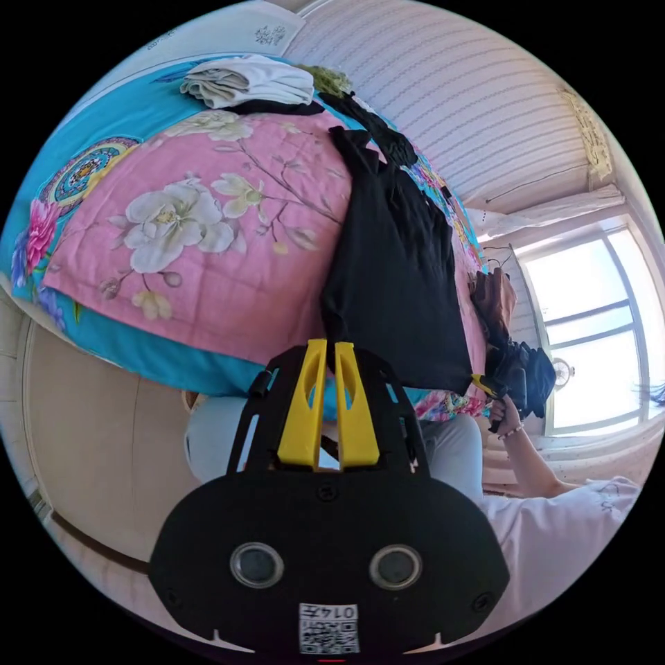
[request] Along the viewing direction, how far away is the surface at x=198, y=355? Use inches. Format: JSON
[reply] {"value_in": 7.1}
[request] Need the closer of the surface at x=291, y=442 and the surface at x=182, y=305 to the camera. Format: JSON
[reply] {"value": "surface at x=291, y=442"}
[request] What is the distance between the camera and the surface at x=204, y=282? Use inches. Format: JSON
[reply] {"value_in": 6.7}
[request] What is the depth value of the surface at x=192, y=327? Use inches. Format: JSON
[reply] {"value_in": 6.6}
